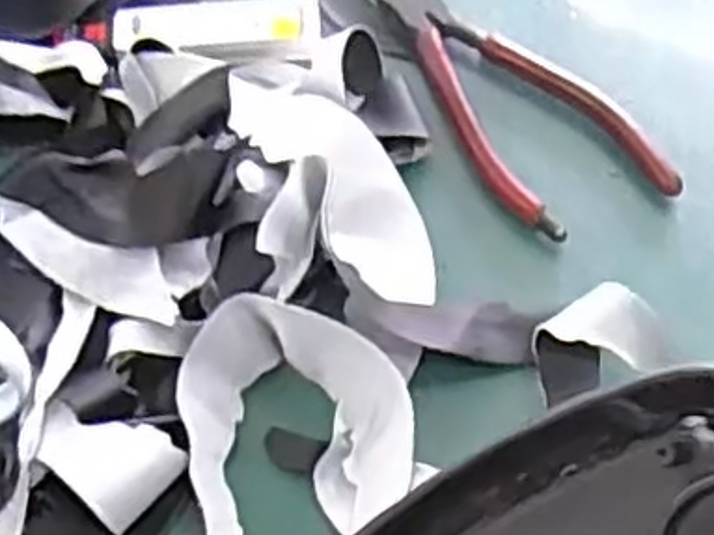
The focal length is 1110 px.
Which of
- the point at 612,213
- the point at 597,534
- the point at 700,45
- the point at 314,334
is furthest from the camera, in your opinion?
the point at 700,45

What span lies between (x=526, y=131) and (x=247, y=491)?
0.583 feet

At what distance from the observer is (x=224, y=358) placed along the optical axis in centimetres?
37.5

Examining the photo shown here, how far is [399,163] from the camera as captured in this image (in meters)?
0.427

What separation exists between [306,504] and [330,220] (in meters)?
0.110

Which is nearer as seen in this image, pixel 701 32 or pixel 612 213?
pixel 612 213

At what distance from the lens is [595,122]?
0.435m

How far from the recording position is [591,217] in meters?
0.412

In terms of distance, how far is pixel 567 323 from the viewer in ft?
1.192

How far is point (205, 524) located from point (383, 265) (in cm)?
11.3

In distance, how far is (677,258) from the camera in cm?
39.8

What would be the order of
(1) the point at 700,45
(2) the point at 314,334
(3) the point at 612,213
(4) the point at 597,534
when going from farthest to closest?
1. (1) the point at 700,45
2. (3) the point at 612,213
3. (2) the point at 314,334
4. (4) the point at 597,534

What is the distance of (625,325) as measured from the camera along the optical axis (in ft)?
1.178

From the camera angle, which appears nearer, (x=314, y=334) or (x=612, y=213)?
(x=314, y=334)

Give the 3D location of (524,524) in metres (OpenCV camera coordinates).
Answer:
(0.042, 0.064, 0.270)

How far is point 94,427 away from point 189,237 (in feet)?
0.244

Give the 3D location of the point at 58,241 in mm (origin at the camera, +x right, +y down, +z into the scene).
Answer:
(-98, -8, 393)

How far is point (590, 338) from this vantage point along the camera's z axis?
1.181 ft

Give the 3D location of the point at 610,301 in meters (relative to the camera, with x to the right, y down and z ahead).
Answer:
(0.084, 0.011, 0.361)

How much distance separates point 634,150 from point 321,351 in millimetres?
146

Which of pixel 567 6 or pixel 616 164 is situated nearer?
pixel 616 164

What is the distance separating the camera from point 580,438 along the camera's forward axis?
0.874ft

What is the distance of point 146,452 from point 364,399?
0.069 meters
